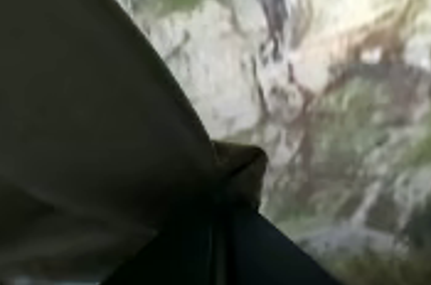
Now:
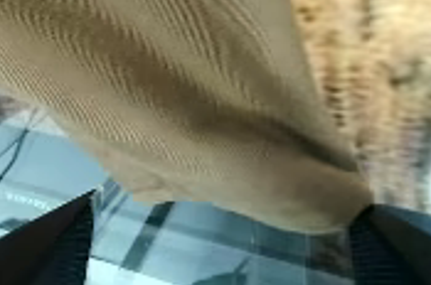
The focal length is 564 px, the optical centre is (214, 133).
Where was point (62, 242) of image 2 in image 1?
on the gripper
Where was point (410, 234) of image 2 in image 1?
moved
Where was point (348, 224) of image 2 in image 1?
on the gripper
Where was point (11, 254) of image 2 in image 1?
on the gripper
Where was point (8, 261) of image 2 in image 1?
on the gripper
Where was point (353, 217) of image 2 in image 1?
on the gripper
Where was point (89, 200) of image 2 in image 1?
on the gripper
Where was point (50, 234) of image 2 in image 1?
on the gripper
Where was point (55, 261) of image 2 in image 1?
on the gripper
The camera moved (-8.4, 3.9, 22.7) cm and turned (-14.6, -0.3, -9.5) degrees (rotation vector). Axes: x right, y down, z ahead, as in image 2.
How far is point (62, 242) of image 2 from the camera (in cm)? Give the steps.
In image 1: it moves with the camera, so can't triangulate
Depth ≈ 15.1 cm
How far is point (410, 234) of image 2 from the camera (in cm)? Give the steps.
In image 1: it moved, so can't triangulate
Depth ≈ 16.8 cm
